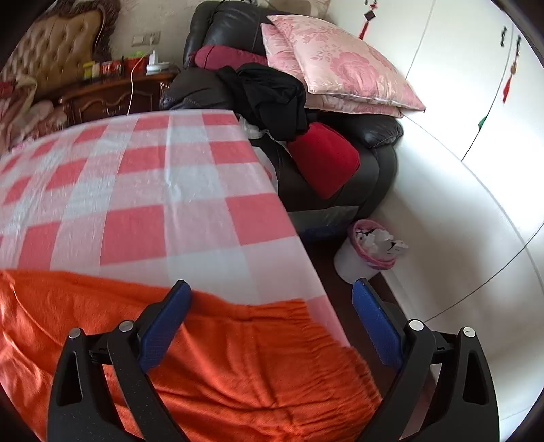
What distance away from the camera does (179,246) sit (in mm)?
146

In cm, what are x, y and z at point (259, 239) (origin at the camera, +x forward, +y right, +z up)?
(17.0, -1.2, -1.1)

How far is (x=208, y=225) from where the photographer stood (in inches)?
6.51

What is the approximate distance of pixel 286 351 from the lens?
0.105 m

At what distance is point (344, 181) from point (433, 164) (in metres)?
0.450

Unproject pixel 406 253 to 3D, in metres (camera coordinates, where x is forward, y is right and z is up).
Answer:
(0.802, 0.597, -0.128)

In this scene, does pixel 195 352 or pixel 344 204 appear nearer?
pixel 195 352

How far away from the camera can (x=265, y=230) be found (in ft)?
0.584

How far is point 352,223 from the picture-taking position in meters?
0.857

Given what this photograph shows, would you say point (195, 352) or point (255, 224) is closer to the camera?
point (195, 352)

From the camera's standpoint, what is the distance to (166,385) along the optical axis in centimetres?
7.9

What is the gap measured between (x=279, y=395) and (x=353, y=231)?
803 millimetres

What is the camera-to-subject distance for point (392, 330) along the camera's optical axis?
67mm

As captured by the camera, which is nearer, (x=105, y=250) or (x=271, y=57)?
(x=105, y=250)

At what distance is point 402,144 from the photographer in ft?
2.400

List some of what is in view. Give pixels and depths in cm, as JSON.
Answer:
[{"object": "white bin", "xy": [357, 262], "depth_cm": 80.9}]

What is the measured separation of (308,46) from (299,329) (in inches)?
29.02

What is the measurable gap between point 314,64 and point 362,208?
592 millimetres
